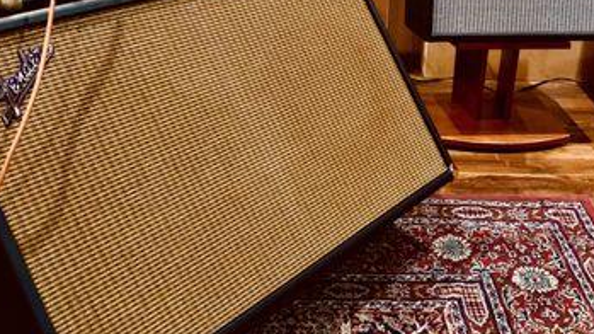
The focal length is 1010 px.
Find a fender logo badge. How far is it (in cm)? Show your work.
Pixel: (16, 84)
Edges: (2, 120), (39, 46)
Size in the image = sqrt((39 - 2)**2 + (120 - 46)**2) = 83 px
Physical size ~ 12.1 cm
Depth = focal length * physical size / size in the image = 1010 * 12.1 / 83 = 147.2 cm
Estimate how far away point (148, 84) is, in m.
1.621
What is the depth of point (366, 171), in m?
1.911
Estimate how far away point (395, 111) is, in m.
2.018
